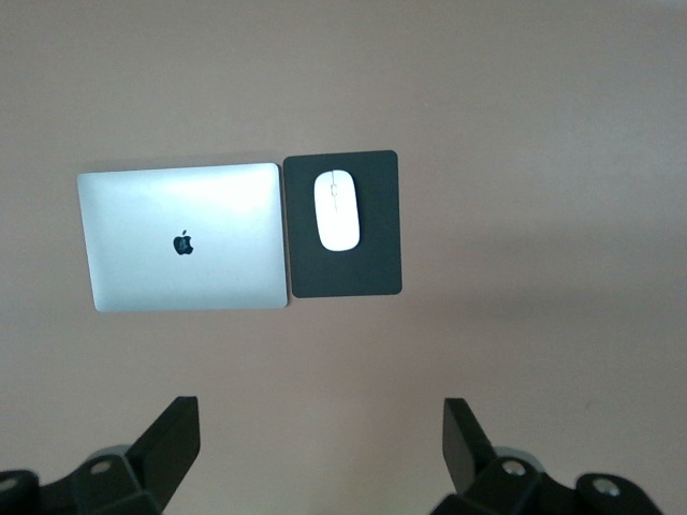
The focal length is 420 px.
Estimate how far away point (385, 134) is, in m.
0.583
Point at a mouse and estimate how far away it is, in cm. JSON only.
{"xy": [335, 187], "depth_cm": 58.9}
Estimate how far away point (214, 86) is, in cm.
58.5
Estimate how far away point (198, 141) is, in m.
0.598
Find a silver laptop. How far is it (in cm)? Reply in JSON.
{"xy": [183, 238], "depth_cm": 61.4}
